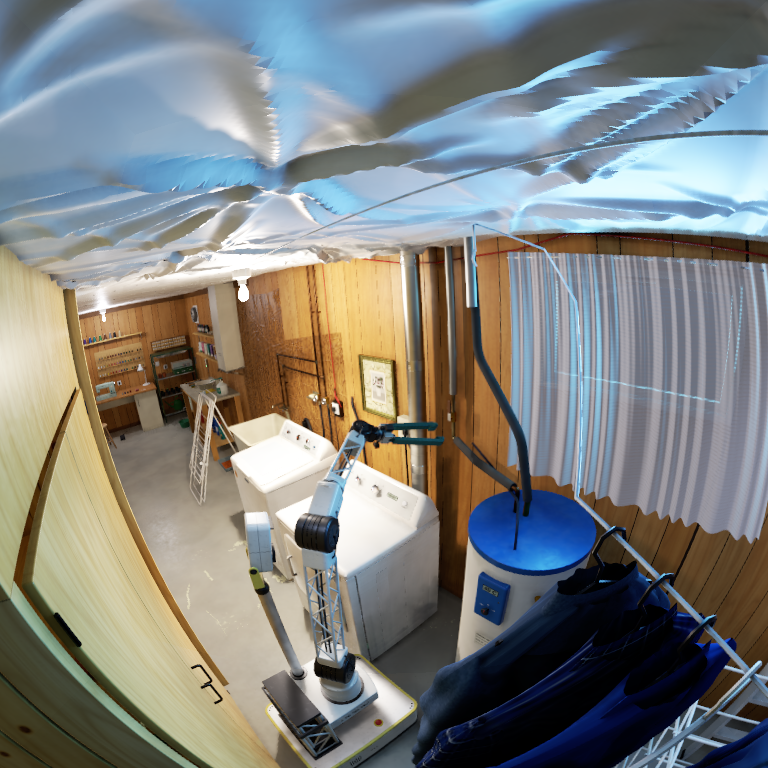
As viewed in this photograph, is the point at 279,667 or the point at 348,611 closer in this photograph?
the point at 348,611

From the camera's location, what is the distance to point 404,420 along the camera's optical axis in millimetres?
2286

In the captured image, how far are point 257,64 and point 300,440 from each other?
2.87 meters

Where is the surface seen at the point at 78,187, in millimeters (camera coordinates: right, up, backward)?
(-302, 194, -238)

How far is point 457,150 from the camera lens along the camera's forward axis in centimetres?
34.7

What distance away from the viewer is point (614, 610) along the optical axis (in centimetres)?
33.4

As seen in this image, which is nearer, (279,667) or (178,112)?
(178,112)

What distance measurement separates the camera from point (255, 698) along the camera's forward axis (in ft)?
5.15

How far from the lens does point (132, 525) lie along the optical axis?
1205mm

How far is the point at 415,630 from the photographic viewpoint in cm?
212.5

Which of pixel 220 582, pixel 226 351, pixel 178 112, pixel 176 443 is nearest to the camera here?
pixel 178 112

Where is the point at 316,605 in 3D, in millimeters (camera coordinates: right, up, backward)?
(-442, -1449, -2086)

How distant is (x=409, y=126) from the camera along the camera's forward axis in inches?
9.92

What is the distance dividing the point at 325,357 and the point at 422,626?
85.09 inches

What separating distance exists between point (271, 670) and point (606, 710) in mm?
2406

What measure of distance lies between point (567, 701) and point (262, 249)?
1468mm

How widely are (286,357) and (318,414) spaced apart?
0.67 metres

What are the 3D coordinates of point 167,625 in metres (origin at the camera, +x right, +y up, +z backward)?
(-0.733, -0.817, -0.908)

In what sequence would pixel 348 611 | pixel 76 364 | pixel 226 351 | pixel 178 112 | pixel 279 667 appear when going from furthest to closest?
pixel 226 351 > pixel 279 667 > pixel 348 611 > pixel 76 364 > pixel 178 112

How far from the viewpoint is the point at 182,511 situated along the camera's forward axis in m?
3.56

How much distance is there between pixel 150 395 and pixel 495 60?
725.6 cm

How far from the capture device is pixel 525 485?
139.8cm
